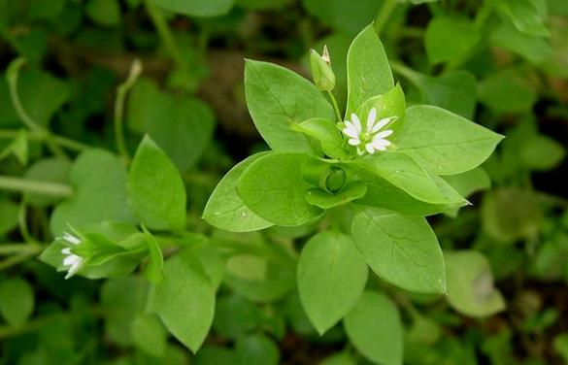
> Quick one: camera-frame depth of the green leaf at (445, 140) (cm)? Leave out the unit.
18.8
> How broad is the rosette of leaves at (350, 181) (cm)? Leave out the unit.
4.5
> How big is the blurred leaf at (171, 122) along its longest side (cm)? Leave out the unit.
2.0
